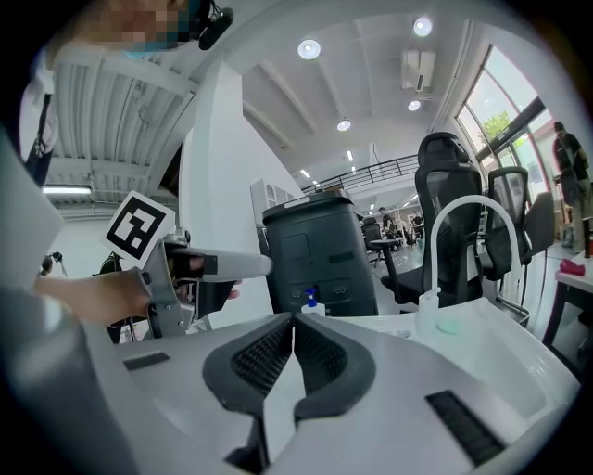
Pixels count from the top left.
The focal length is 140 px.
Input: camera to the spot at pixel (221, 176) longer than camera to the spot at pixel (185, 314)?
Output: yes
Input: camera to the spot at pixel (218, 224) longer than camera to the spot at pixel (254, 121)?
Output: no
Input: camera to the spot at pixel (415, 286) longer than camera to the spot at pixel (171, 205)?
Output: no
